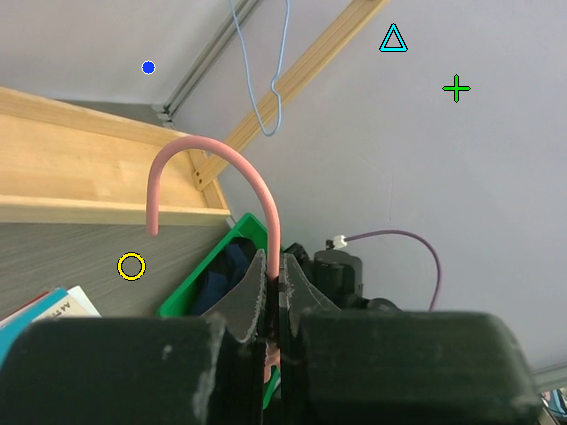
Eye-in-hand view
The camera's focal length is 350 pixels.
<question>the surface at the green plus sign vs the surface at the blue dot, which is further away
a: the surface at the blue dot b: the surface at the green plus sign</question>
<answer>a</answer>
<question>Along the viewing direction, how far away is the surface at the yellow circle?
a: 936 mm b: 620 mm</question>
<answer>b</answer>
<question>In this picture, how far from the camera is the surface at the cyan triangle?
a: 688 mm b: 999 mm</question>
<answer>a</answer>
